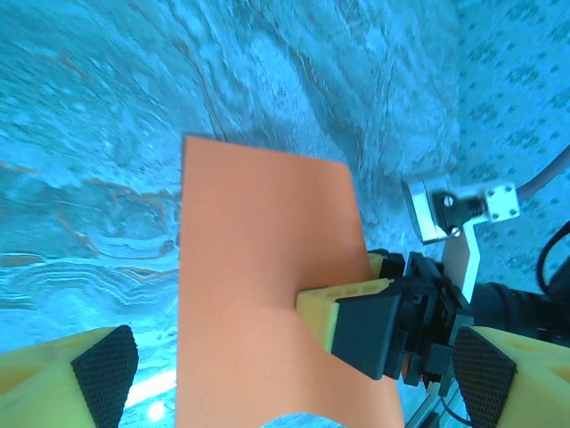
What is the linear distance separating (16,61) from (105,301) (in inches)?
4.20

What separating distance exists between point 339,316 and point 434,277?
6.6cm

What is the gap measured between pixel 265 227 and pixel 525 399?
182mm

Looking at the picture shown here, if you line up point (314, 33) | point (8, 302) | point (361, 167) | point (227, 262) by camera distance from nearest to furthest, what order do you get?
1. point (8, 302)
2. point (227, 262)
3. point (314, 33)
4. point (361, 167)

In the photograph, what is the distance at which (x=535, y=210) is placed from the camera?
62.9 cm

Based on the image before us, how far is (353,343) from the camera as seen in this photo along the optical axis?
212 millimetres

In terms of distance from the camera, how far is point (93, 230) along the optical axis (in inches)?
6.25

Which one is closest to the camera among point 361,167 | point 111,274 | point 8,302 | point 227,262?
point 8,302

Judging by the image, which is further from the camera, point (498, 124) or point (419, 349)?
point (498, 124)

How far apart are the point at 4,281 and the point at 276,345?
0.536 ft

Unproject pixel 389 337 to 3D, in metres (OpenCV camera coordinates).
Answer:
(0.060, 0.073, 0.207)

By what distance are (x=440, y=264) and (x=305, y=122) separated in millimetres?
148

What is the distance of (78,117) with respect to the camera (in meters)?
0.15

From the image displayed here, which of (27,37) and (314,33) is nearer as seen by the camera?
(27,37)

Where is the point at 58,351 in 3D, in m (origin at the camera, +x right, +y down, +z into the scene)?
(-0.049, 0.029, 0.074)

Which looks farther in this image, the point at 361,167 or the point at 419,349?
the point at 361,167

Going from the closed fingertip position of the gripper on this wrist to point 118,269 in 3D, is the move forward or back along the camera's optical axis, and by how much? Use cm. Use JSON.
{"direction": "forward", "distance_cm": 7.5}

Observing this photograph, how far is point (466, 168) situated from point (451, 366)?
1.927 feet

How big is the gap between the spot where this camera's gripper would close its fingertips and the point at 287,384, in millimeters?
182

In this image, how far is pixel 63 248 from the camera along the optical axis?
0.489 ft

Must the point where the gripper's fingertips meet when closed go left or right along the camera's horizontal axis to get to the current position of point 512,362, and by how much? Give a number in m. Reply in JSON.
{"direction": "right", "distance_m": 0.044}

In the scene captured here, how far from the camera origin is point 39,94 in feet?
0.47

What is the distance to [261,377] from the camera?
23.8cm

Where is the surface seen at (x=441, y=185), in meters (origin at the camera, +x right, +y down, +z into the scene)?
(0.089, -0.017, 0.205)

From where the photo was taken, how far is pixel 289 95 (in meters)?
0.27

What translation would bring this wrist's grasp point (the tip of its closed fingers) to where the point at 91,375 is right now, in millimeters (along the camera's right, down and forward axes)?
(-44, 0, -18)

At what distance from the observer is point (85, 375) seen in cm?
7.3
